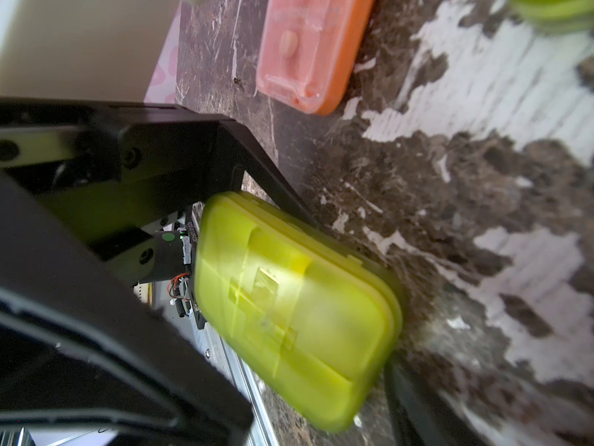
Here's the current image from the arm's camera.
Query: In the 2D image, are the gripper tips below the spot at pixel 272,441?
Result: No.
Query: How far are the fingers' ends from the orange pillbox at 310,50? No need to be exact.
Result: Close to 12 cm.
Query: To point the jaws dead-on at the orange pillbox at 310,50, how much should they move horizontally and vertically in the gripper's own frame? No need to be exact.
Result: It's 1 cm to the right and 10 cm up.
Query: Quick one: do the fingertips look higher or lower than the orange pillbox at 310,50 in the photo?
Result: The fingertips are lower in the photo.
